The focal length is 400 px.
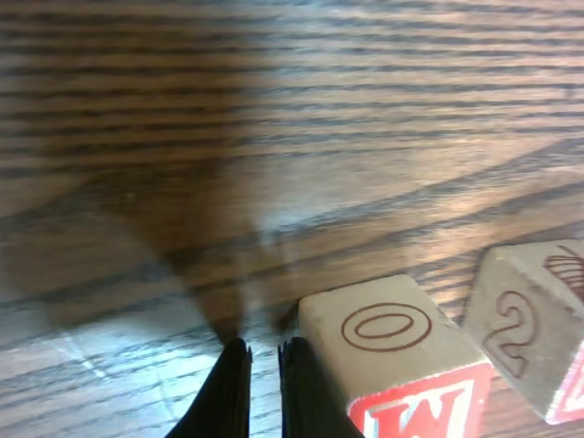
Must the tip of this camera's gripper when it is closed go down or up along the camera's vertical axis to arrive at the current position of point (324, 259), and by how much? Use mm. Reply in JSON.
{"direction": "up", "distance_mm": 24}

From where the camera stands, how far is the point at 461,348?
0.269 feet

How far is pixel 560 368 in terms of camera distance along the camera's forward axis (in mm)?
90

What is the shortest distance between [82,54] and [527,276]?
105mm

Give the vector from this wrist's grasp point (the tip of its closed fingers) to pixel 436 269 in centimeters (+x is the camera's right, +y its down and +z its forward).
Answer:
(4.6, -2.1, 1.1)

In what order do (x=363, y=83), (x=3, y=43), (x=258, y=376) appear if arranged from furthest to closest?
(x=258, y=376)
(x=363, y=83)
(x=3, y=43)

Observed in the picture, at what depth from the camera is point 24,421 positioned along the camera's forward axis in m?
0.09

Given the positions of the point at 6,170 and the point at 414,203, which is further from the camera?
the point at 414,203

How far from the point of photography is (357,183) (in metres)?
0.09

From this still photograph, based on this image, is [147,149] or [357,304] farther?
[357,304]

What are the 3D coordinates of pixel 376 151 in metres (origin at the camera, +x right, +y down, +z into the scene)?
(0.018, -0.014, 0.086)

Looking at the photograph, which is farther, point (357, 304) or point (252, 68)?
point (357, 304)

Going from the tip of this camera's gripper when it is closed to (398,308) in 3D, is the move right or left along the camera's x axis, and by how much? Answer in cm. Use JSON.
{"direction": "right", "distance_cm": 3.3}

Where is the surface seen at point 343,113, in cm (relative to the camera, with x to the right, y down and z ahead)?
(1.0, -2.1, 8.0)

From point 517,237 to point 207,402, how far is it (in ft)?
0.30

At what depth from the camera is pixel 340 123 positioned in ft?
0.26

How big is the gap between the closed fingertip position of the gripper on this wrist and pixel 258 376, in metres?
0.01

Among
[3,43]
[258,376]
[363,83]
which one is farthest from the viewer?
[258,376]

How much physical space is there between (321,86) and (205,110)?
0.02 meters

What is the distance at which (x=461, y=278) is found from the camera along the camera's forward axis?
0.361ft

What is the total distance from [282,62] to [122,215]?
42 millimetres

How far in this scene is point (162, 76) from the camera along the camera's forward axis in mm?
67

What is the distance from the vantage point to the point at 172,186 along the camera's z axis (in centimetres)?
7.6

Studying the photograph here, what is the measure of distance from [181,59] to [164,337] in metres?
0.06

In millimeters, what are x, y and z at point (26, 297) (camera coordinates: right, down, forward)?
(-55, 16, 77)

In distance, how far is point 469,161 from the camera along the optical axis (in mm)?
94

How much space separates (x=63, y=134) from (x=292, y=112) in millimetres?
42
